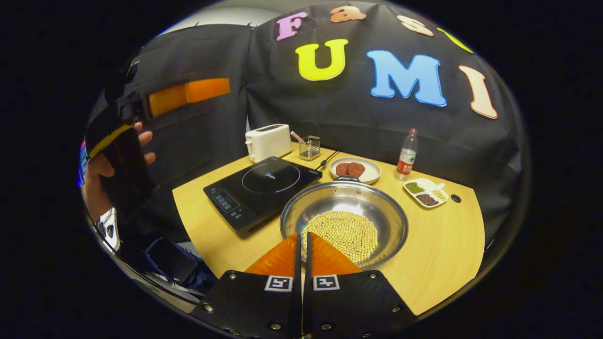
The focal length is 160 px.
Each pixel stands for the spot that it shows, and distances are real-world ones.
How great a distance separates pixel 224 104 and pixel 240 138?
0.329 m

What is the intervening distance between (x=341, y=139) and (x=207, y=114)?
1.033 m

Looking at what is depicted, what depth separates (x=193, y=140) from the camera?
93.7 centimetres

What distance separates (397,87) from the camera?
45.6 cm

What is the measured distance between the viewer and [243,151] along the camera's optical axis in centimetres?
104.8

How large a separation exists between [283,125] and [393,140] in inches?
21.27

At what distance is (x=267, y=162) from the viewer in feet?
1.945

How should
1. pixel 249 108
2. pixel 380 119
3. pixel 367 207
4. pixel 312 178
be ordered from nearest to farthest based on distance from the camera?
pixel 367 207 < pixel 312 178 < pixel 380 119 < pixel 249 108

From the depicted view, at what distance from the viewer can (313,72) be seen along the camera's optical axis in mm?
639

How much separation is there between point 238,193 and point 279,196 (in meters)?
0.121

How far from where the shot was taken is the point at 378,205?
349 millimetres

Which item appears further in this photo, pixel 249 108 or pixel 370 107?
pixel 249 108

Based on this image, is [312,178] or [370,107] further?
[370,107]

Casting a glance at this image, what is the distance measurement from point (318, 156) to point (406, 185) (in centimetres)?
45.2

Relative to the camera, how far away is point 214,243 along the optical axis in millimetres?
282

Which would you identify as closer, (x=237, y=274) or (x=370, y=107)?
(x=237, y=274)

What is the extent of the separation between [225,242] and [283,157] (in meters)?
0.564

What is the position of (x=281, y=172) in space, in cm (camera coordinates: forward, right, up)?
(51.8, -7.4, 0.5)

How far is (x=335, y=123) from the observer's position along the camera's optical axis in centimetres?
73.4

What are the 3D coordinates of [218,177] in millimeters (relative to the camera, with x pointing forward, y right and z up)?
(573, -358, -19)

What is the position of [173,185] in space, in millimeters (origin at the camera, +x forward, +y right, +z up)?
(861, -1020, -112)

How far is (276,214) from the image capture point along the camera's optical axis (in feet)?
1.269

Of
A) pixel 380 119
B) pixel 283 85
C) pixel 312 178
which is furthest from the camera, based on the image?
pixel 283 85
